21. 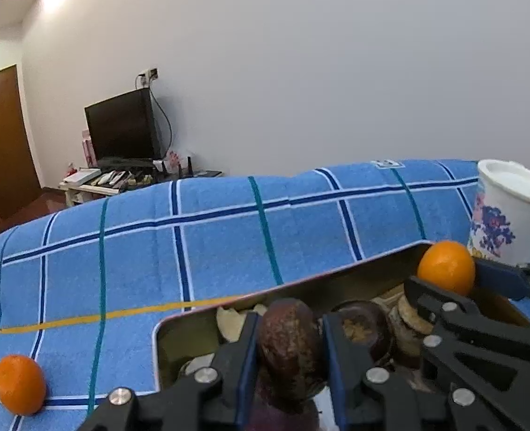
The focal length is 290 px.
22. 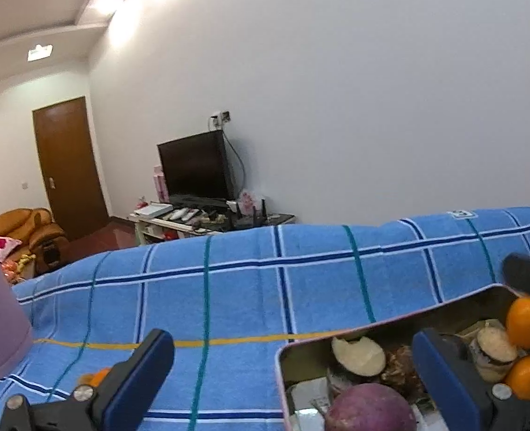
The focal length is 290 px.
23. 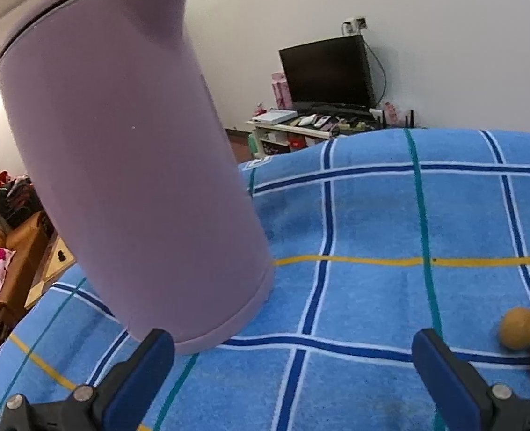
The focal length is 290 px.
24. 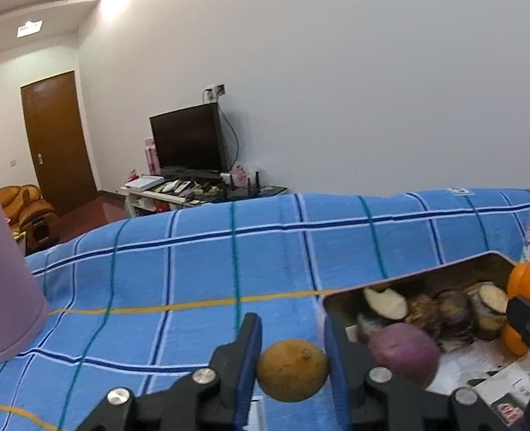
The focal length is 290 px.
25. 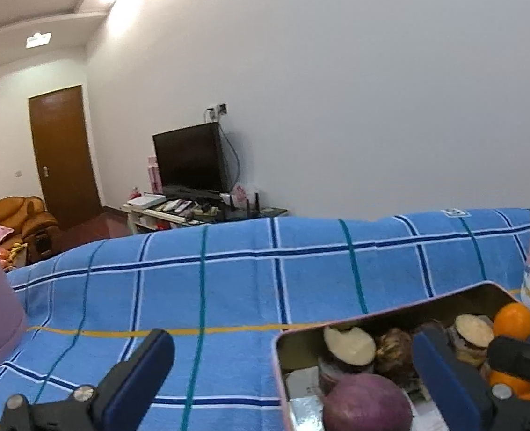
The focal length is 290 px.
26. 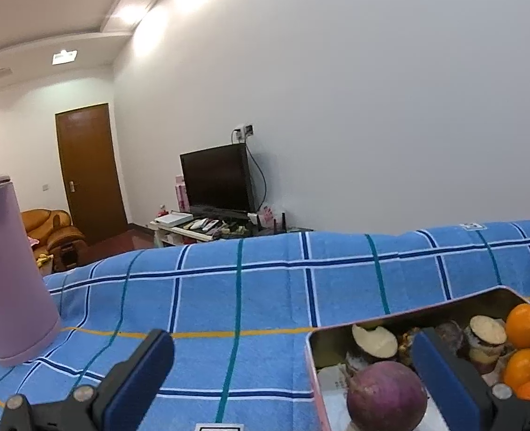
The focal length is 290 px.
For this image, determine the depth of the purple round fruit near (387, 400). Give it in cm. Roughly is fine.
about 12 centimeters
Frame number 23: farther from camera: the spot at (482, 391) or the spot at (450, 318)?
the spot at (450, 318)
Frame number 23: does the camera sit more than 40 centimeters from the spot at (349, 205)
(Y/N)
N
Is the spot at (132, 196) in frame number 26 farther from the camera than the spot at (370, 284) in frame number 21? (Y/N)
Y
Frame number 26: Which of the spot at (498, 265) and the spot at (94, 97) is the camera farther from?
the spot at (94, 97)
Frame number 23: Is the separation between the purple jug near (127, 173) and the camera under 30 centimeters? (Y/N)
Y
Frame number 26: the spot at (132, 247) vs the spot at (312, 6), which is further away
the spot at (132, 247)
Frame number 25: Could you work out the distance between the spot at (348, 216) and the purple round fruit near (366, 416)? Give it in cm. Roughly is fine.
about 134 centimeters
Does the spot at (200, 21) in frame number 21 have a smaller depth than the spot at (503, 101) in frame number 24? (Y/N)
N
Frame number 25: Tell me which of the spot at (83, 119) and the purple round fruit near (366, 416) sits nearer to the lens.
the purple round fruit near (366, 416)
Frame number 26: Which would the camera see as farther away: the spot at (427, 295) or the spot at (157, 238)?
the spot at (157, 238)
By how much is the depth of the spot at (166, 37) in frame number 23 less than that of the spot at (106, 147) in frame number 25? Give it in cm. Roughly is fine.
320 centimeters
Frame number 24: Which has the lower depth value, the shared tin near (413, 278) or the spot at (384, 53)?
the shared tin near (413, 278)
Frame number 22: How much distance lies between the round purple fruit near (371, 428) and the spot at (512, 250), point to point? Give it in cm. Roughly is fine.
about 29 centimeters
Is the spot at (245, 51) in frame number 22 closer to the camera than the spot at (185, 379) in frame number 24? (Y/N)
N
